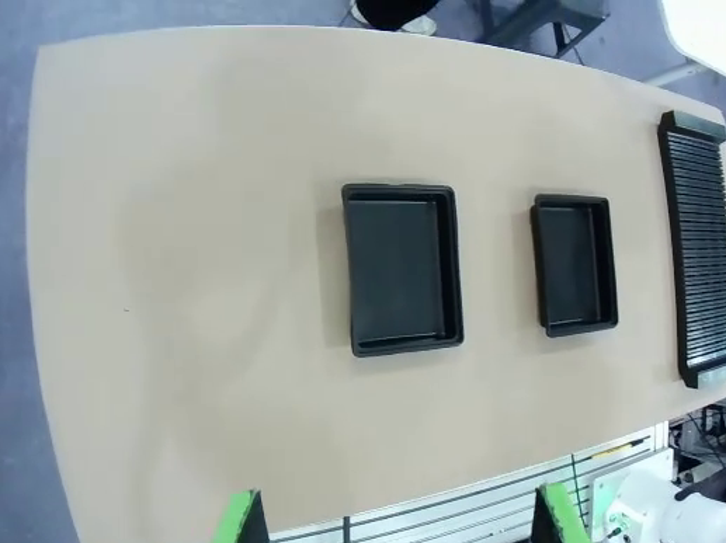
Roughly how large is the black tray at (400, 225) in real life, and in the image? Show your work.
True span ~ 18.9 cm
Edge pixels: (398, 185), (408, 351)
Span in the image = sqrt((408 - 398)**2 + (351 - 185)**2) = 166 px
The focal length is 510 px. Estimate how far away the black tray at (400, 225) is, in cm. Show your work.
Depth = focal length * true span / span in the image = 510 * 18.9 / 166 = 58.1 cm
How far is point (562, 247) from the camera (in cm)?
68.1
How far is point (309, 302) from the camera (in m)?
0.56
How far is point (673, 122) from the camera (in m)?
0.71
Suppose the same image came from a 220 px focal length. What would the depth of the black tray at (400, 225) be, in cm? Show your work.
Depth = focal length * true span / span in the image = 220 * 18.9 / 166 = 25.0 cm
